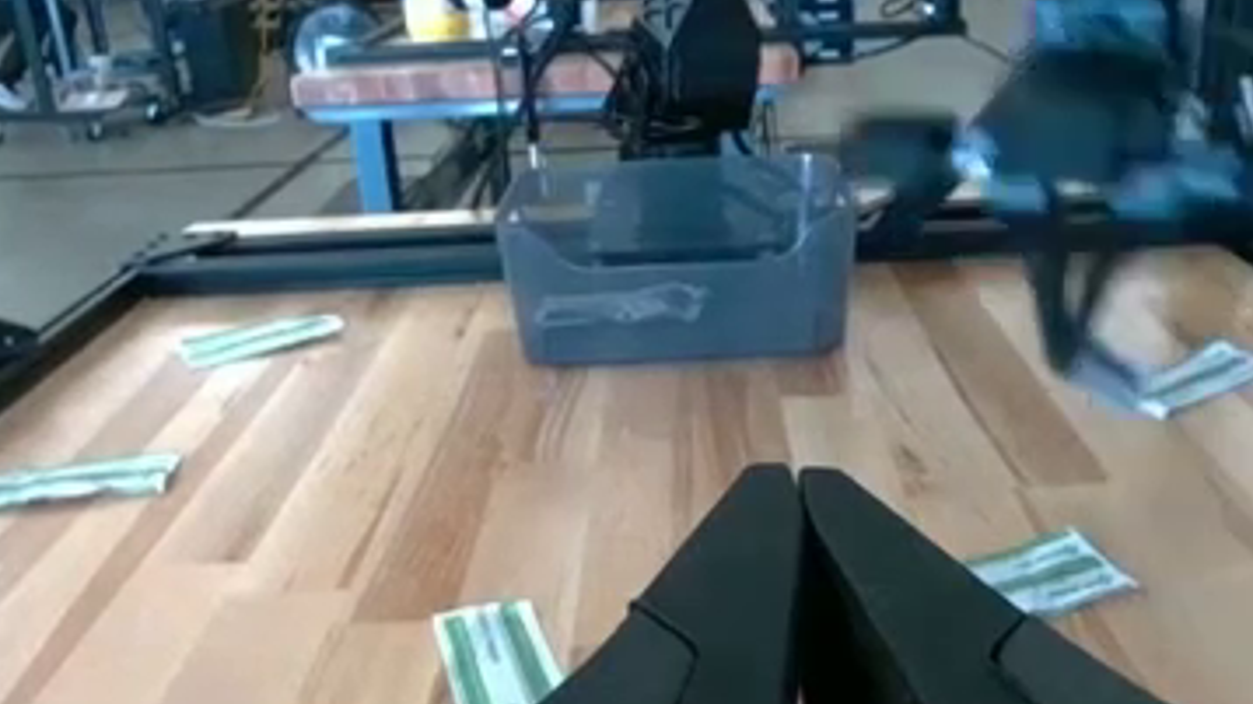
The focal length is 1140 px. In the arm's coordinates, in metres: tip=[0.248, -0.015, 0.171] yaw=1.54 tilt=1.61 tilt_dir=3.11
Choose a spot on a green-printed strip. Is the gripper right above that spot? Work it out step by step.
Green-printed strip: at (470, 691)
Spot straight below the gripper: below the picture
Error right in the picture ≈ -0.097 m
Error up in the picture ≈ 0.223 m
Picture right, in the arm's axes = (cos(yaw), sin(yaw)) = (cos(1.54), sin(1.54)) = (0.031, 1.000)
Picture up, in the arm's axes = (-sin(yaw), cos(yaw)) = (-1.000, 0.031)
Move = error right × picture right + error up × picture up = -0.097 × (0.031, 1.000) + 0.223 × (-1.000, 0.031) = (-0.226, -0.090) m
Target = tip + move = (0.248, -0.015) + (-0.226, -0.090) = (0.022, -0.105) m
Length of the move = √((-0.226)² + (-0.090)²) = 0.243 m
Lined up (within 0.02 m)? 0.243 ≥ 0.02, so no
